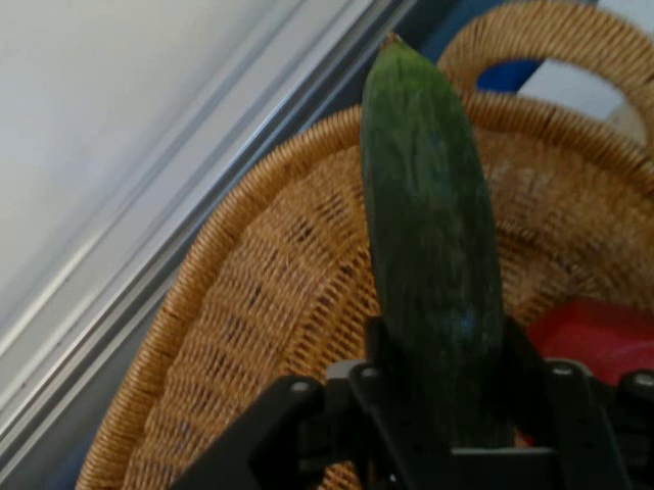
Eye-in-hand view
Operator: Pick the nearer of the surface at (x=339, y=169) and the dark green cucumber seen at (x=429, y=245).
Robot: dark green cucumber seen at (x=429, y=245)
Operator: Does the surface at (x=270, y=164) lie beyond 60 centimetres of the camera? (yes/no)
Robot: No.
Operator: Which is closer to the camera if you compare the surface at (x=159, y=237) and the surface at (x=291, y=203)?
Robot: surface at (x=291, y=203)
Operator: Is the distance from the camera to the surface at (x=452, y=340) smaller than the distance from the camera to the surface at (x=89, y=307)? (yes/no)
Robot: Yes.
Operator: is the surface at (x=274, y=299) further away than 10 centimetres from cam
(yes/no)
Robot: Yes.
Operator: Say how far the surface at (x=159, y=237) is from the dark green cucumber seen at (x=429, y=245). Answer in centimeters.
Robot: 31.2
Operator: Please determine how far apart the surface at (x=291, y=203) and the surface at (x=452, y=340) are. Answer in centimeters.
Robot: 19.4
